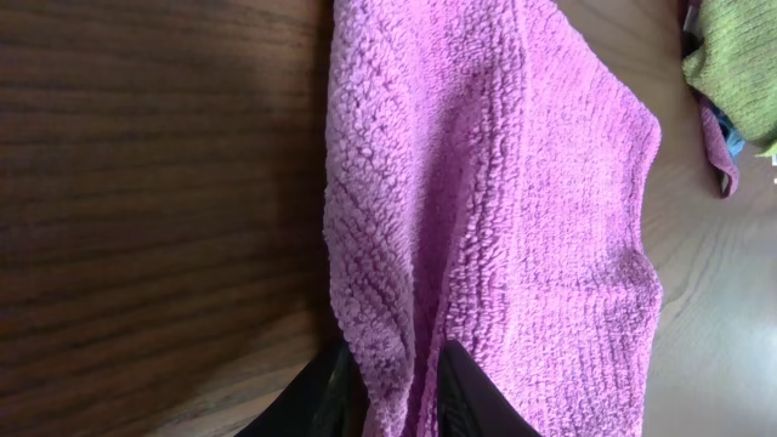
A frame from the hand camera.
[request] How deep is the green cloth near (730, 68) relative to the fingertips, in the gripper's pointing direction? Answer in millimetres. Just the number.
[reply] 292
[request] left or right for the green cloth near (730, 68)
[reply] right
